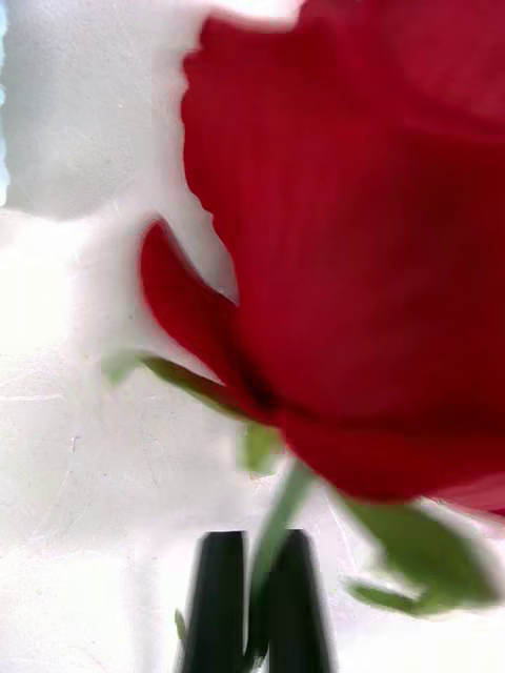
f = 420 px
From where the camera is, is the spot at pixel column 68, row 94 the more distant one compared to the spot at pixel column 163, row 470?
No.
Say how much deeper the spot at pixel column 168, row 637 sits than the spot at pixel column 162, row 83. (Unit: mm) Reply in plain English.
The spot at pixel column 168, row 637 is farther from the camera than the spot at pixel column 162, row 83 by 47mm.
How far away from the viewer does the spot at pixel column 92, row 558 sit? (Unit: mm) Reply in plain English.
Measured from the camera, the spot at pixel column 92, row 558 is 121mm away.
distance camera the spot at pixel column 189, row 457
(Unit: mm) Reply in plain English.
Judging by eye, the spot at pixel column 189, row 457 is 110mm from the camera.
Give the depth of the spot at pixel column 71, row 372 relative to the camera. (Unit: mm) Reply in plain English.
The estimated depth of the spot at pixel column 71, row 372 from the camera is 103mm.
